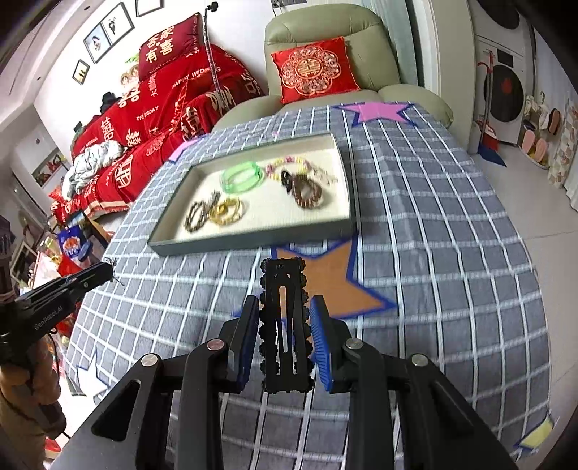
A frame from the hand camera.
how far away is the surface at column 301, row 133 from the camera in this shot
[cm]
44.0
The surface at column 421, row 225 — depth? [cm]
22.8
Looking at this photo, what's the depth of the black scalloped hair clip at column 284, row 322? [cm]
12.2
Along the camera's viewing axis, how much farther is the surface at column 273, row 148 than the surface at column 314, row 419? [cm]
23.3
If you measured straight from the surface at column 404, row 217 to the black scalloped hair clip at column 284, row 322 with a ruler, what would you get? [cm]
20.6
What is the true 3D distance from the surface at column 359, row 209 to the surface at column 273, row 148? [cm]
20.6
